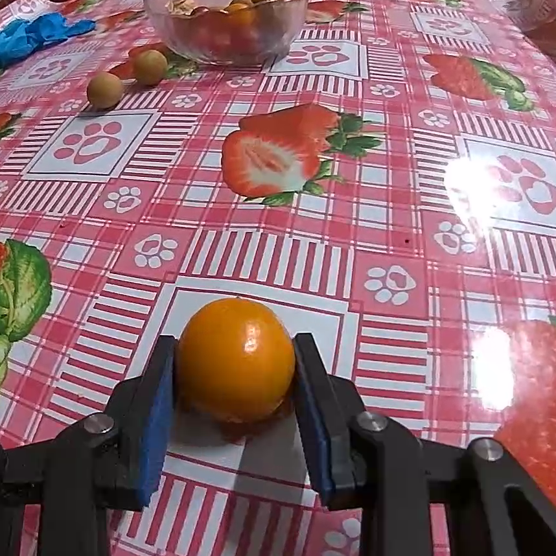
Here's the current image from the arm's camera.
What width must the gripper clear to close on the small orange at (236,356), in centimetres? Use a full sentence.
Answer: The small orange at (236,356) is roughly 3.2 cm across.
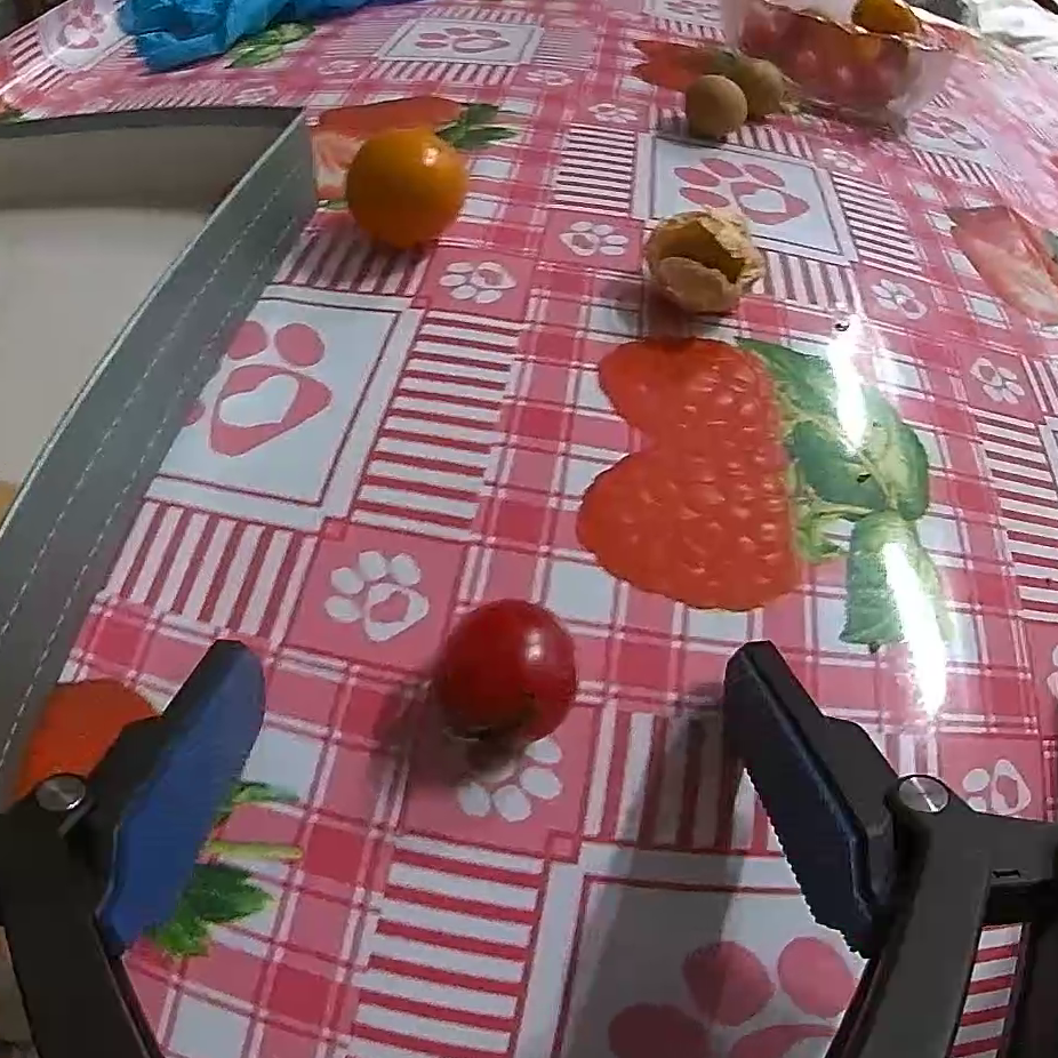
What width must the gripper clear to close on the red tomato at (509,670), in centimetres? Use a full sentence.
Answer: The red tomato at (509,670) is roughly 2.4 cm across.
